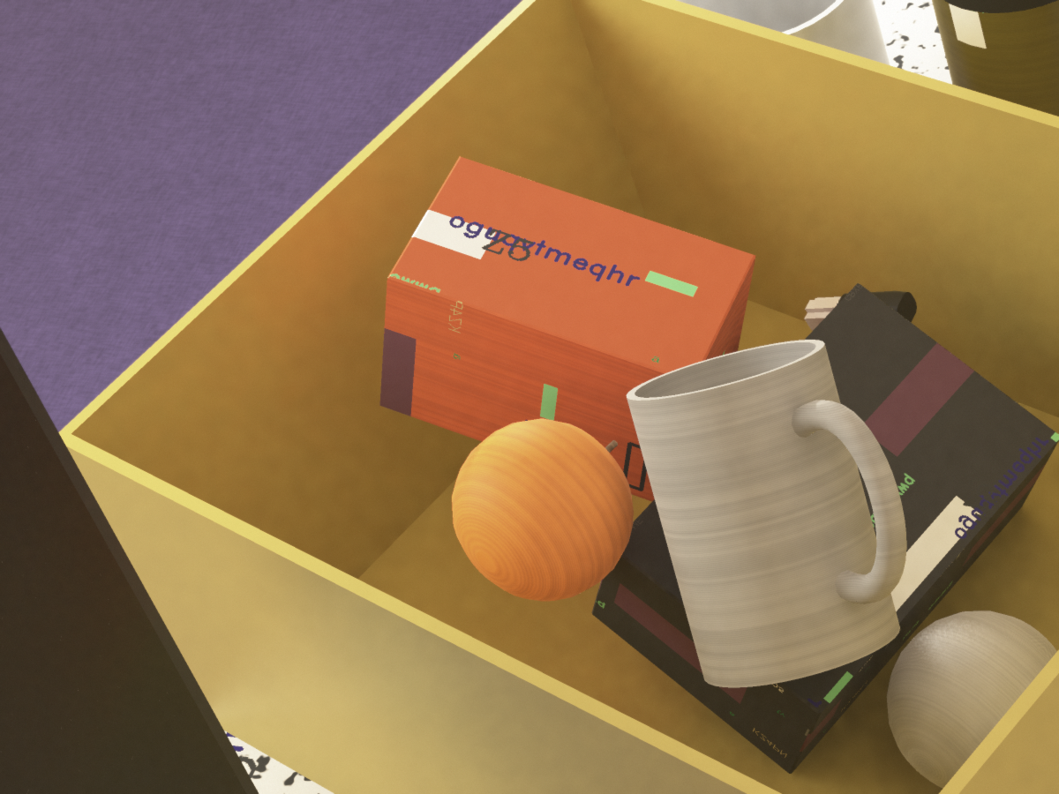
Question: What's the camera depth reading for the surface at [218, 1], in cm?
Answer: 315.0 centimetres.

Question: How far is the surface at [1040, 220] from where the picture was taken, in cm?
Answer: 116.2 centimetres.

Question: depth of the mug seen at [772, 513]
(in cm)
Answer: 103.6 centimetres.

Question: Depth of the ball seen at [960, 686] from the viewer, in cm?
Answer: 108.1 centimetres.

